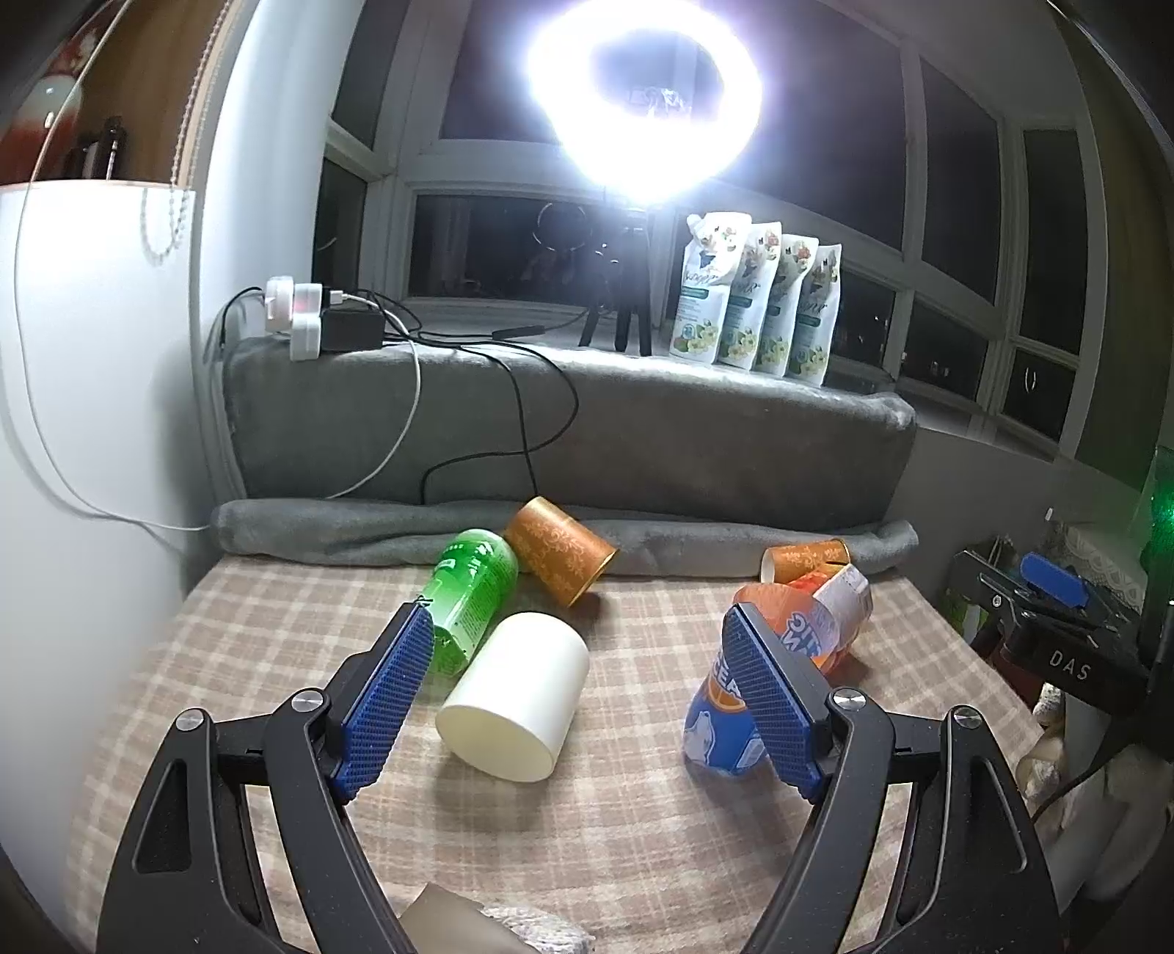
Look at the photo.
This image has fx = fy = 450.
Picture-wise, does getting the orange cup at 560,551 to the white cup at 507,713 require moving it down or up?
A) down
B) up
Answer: A) down
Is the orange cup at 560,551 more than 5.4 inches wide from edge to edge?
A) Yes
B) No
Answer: B) No
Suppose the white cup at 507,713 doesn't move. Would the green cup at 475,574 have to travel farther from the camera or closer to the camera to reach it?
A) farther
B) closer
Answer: B) closer
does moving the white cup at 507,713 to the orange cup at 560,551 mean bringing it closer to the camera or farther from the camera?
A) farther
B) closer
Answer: A) farther
